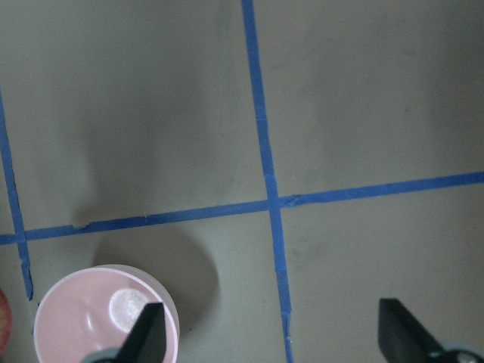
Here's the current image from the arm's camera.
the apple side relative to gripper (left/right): left
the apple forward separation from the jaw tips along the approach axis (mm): 65
